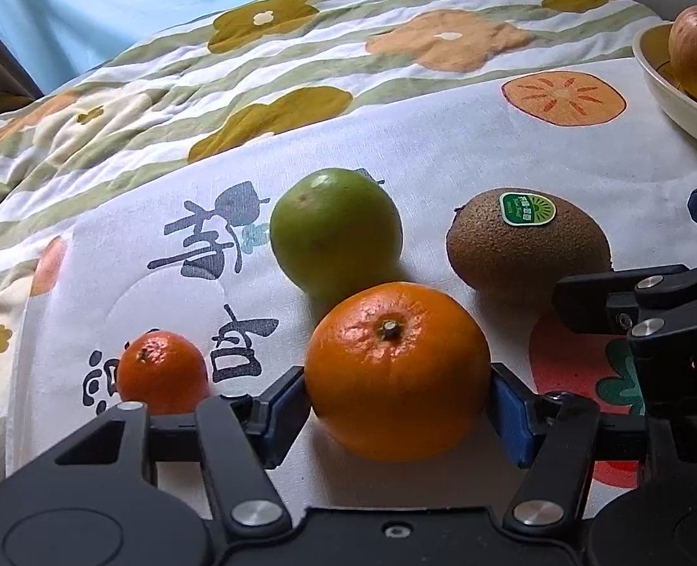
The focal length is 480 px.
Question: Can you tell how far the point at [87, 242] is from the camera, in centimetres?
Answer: 26.4 centimetres

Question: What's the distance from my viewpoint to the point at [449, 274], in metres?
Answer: 0.198 metres

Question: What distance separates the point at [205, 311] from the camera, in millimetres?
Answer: 211 millimetres

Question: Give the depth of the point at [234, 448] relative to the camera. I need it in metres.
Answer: 0.084 metres

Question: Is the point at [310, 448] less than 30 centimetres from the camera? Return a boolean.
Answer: true

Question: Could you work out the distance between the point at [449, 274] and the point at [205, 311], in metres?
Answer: 0.110 metres

